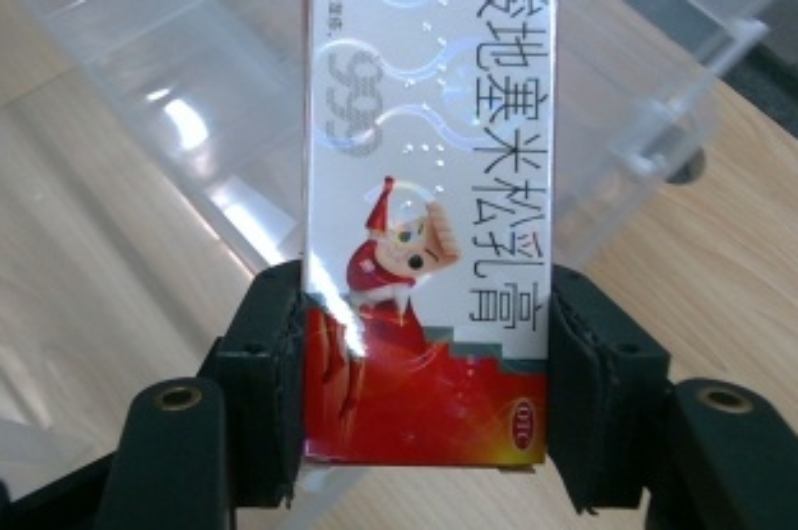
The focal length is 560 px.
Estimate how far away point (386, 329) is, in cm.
8.9
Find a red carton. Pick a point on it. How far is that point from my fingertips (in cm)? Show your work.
Where the fingertips would meet: at (410, 299), depth ≈ 11.2 cm
Red carton: at (432, 31), depth ≈ 9.1 cm
Forward = object depth - fingertip depth = 9.1 - 11.2 = -2.1 cm
Right of the fingertips ≈ 0.2 cm
Down from the fingertips ≈ -4.5 cm
Straight-line distance = √(forward² + right² + down²) = √((-2.1)² + 0.2² + (-4.5)²) = 5.0 cm
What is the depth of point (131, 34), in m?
0.381
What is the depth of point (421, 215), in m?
0.090
